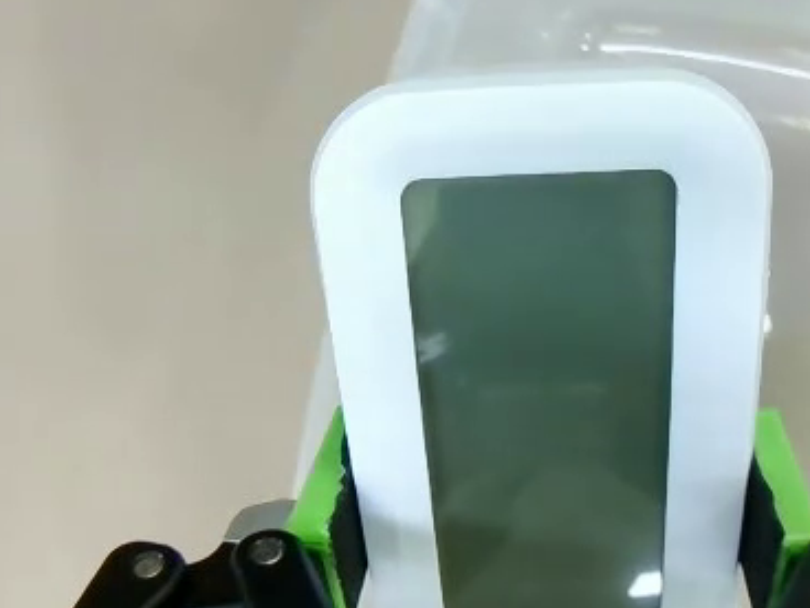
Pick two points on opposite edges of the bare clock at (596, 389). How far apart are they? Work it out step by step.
Real size ≈ 6.2 cm
Edge pixels: (342, 389), (756, 389)
Apparent size = 756 - 342 = 414 px
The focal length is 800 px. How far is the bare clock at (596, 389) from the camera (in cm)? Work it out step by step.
Distance from the camera = focal length · real size / apparent size = 800 · 6.2 / 414 = 12.0 cm
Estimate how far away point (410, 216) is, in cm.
10.8
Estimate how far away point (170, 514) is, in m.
0.341
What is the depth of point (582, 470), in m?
0.118
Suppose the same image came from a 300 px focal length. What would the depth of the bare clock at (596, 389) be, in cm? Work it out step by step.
Distance from the camera = focal length · real size / apparent size = 300 · 6.2 / 414 = 4.5 cm
